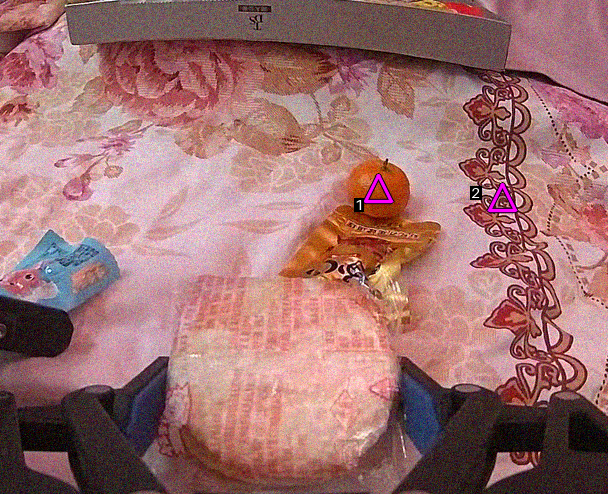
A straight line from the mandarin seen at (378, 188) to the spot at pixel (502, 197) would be 9 cm long.
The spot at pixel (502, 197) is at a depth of 27 cm.
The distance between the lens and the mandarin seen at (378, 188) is 24 cm.
